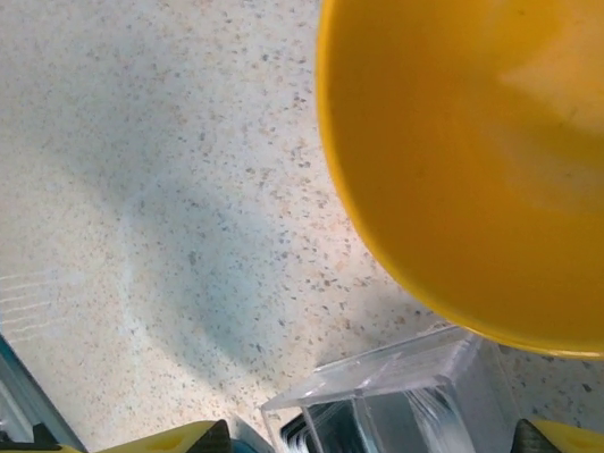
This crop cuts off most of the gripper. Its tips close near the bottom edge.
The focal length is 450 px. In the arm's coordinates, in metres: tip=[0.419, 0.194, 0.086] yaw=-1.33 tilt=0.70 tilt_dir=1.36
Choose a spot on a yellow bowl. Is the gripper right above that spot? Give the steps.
Yellow bowl: at (526, 153)
Spot straight below the gripper: (504, 346)
Gap right in the picture ≈ 0.011 m
Gap up in the picture ≈ 0.061 m
Picture right, in the arm's axes = (cos(yaw), sin(yaw)) = (cos(-1.33), sin(-1.33)) = (0.238, -0.971)
Picture up, in the arm's axes = (-sin(yaw), cos(yaw)) = (0.971, 0.238)
Move = gap right * picture right + gap up * picture up = 0.011 * (0.238, -0.971) + 0.061 * (0.971, 0.238) = (0.062, 0.004) m
Target = tip + move = (0.419, 0.194) + (0.062, 0.004) = (0.481, 0.198) m
Length of the move = sqrt(0.062^2 + 0.004^2) = 0.062 m
Lined up (within 0.02 m)? 0.062 >= 0.02, so no
